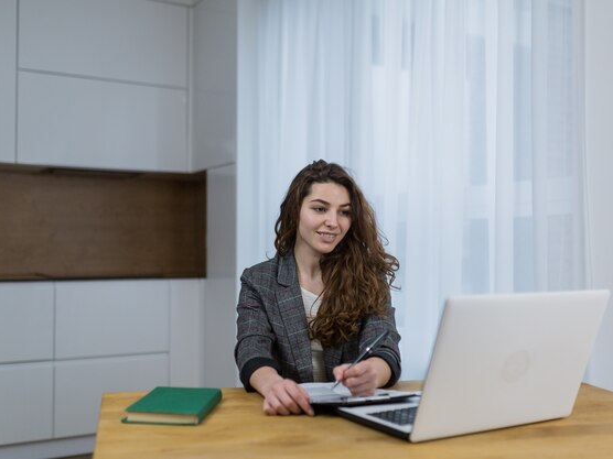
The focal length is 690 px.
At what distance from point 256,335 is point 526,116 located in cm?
107

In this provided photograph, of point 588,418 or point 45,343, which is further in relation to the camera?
point 45,343

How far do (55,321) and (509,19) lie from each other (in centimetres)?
274

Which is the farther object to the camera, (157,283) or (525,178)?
(157,283)

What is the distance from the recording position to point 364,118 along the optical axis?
2838mm

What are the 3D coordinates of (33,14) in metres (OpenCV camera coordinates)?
(-1.46, -1.15, 3.69)

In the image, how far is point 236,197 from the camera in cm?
363

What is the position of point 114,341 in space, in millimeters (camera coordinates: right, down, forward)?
(-1069, 625, 3826)

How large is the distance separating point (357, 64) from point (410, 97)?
1.34ft

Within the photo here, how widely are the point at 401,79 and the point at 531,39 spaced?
0.66 meters

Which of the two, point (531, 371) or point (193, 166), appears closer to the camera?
point (531, 371)

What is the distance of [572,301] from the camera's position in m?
1.26

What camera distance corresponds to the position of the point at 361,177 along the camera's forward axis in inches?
112

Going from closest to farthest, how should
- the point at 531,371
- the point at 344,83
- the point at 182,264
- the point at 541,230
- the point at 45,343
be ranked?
the point at 531,371, the point at 541,230, the point at 344,83, the point at 45,343, the point at 182,264

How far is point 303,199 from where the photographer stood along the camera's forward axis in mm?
1977

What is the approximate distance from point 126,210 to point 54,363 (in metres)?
1.08

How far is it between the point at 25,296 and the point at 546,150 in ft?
8.98

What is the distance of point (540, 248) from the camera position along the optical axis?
2.04m

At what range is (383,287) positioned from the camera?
2010 millimetres

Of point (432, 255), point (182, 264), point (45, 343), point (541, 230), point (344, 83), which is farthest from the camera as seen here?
point (182, 264)

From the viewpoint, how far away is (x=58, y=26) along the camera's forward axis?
148 inches

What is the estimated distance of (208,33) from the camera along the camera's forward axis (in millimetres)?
3952

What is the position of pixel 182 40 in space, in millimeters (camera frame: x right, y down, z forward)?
(-745, -1138, 4136)
